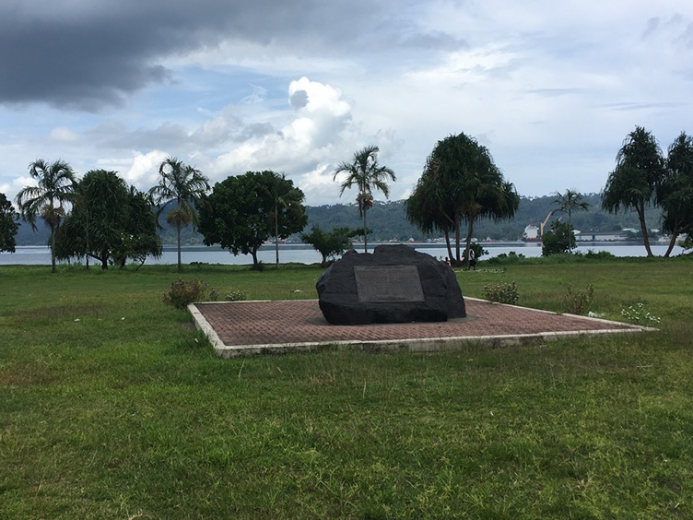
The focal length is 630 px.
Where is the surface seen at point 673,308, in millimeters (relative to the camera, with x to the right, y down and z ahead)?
(7136, 1061, 13938)

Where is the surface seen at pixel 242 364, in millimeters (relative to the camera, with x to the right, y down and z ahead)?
(-1277, 1289, 7790)

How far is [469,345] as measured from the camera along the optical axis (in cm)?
912

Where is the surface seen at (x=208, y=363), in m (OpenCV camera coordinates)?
(-1.71, 1.29, 7.86)

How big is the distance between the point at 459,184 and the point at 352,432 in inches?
1388

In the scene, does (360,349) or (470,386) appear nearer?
(470,386)

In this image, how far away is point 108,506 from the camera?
380 centimetres

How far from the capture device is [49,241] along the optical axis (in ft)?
133

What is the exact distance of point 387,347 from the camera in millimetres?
8829

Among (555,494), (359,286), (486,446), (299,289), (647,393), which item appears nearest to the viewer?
(555,494)

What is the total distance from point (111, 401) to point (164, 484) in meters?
2.46

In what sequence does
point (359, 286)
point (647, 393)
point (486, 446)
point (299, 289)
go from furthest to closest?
point (299, 289), point (359, 286), point (647, 393), point (486, 446)

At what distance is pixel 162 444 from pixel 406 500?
6.74 ft

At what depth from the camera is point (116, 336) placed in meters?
10.8

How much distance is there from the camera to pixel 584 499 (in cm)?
386

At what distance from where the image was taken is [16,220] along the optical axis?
35369 millimetres

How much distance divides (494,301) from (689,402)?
979cm

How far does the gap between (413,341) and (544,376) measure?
2.22 meters

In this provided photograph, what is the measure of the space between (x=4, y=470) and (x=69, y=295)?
1779 centimetres

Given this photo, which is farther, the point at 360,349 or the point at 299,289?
the point at 299,289

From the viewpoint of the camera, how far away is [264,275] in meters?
34.7

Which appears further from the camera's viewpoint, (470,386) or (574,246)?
(574,246)

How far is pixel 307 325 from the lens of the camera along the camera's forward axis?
11.4 m
